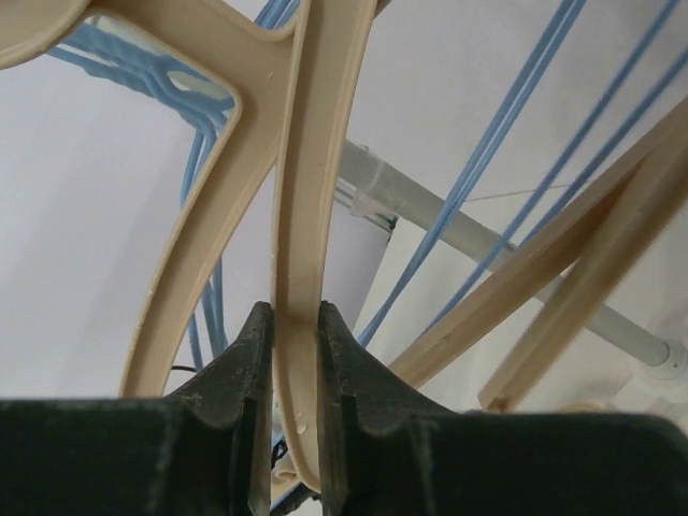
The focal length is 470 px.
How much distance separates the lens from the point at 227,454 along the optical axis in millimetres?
47

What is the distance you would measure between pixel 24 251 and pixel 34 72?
0.953 feet

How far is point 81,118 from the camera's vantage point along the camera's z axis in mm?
739

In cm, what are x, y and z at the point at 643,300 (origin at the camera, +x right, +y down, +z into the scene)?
(29.4, 4.2, 48.1)

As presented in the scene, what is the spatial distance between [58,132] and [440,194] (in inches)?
25.48

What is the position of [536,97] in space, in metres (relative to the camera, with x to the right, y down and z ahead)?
(0.198, -0.166, 0.496)

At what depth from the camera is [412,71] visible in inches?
20.81

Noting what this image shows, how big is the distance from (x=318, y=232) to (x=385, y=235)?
2.941 ft

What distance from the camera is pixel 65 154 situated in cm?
72.9

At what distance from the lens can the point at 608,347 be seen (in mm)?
488

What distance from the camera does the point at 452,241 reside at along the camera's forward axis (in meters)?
0.277

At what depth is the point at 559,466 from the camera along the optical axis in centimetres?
3.3

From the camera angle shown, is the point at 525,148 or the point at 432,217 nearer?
the point at 432,217

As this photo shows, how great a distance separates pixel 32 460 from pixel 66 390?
86.8 centimetres

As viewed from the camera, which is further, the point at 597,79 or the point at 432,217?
the point at 597,79

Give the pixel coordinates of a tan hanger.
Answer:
(314, 161)

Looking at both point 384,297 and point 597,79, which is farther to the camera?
point 384,297

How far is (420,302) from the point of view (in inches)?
30.20
